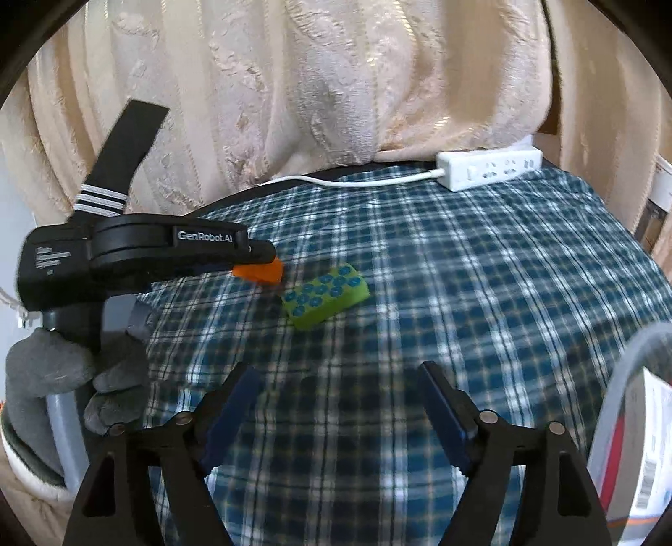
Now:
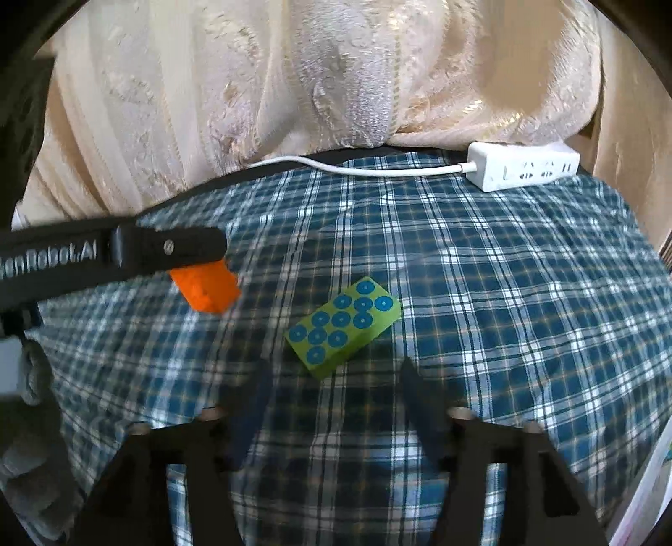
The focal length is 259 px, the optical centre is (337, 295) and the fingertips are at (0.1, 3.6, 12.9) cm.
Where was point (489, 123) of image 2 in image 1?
[454, 134]
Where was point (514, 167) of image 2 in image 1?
[477, 168]
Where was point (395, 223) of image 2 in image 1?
[379, 220]
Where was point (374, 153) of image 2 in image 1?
[363, 169]
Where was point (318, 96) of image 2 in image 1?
[315, 124]
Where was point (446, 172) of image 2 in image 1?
[420, 178]
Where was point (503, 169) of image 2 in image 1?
[467, 172]
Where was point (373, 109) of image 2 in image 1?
[359, 133]
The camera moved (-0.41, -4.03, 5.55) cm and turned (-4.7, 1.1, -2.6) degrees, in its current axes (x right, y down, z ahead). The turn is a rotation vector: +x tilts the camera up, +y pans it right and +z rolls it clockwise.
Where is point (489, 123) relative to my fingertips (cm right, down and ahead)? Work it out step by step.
Match in image 1: (454, 134)
Lens distortion: too large to triangulate
Depth ≈ 18.4 cm
Right of the camera ≈ 15.3 cm
Down from the camera ≈ -17.3 cm
Offset = (right, down, depth) − fingertips = (15.3, -17.3, 18.4) − (0.1, 3.6, 12.9) = (15.2, -20.9, 5.5) cm
Is that point where the fingertips would close? no
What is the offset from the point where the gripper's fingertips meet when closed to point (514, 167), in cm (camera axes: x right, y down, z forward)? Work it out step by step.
Match in image 1: (477, 168)
Lens distortion: too large to triangulate
Depth ≈ 19.2 cm
Right of the camera ≈ 17.8 cm
Down from the camera ≈ -12.9 cm
Offset = (right, down, depth) − fingertips = (17.8, -12.9, 19.2) − (0.1, 3.6, 12.9) = (17.7, -16.5, 6.3) cm
Is that point where the fingertips would close? no
